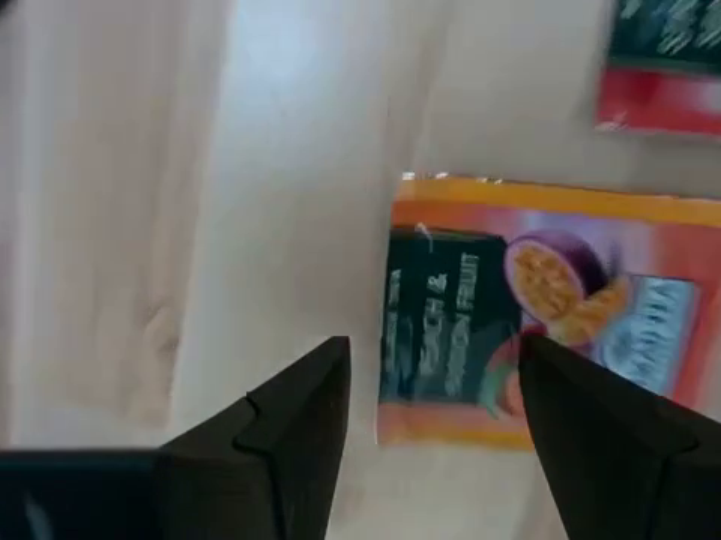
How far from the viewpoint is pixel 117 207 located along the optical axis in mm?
120

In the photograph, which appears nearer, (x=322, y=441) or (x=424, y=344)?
(x=322, y=441)

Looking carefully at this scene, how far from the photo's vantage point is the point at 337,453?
9.2 centimetres

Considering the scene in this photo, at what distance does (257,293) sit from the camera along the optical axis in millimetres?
122

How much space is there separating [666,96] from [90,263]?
0.447 feet

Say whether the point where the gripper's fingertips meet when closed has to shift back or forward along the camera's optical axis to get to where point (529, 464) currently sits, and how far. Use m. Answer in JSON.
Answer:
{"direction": "forward", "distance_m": 0.019}

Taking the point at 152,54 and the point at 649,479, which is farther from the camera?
the point at 152,54

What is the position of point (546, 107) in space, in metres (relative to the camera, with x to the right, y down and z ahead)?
(0.039, -0.034, 0.100)

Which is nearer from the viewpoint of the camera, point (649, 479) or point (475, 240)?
point (649, 479)

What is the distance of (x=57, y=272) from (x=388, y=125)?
0.091 meters

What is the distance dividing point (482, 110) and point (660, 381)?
0.076 metres

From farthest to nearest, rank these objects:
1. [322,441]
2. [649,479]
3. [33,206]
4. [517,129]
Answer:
[33,206]
[517,129]
[322,441]
[649,479]

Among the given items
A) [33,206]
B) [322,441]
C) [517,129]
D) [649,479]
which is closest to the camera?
[649,479]

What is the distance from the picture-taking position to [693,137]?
0.314 feet

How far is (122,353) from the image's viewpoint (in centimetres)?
13.2

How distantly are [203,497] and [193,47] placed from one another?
0.095 metres

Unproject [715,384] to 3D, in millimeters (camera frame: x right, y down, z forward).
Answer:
(88, 29, 114)

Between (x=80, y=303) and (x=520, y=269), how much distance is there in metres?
0.110

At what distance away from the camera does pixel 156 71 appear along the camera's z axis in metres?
0.108

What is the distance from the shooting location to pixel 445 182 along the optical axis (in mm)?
105

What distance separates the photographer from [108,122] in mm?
113

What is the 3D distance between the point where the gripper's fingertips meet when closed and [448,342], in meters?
0.008

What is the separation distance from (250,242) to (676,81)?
0.320 ft

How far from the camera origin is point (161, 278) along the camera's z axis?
124 mm

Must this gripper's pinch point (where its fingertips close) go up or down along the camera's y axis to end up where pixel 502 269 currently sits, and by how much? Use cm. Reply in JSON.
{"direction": "up", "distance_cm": 2.0}

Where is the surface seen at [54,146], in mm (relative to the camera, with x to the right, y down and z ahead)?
(-70, -29, 117)

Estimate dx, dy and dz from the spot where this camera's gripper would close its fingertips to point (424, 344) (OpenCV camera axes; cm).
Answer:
(-0.2, -0.2, 0.7)
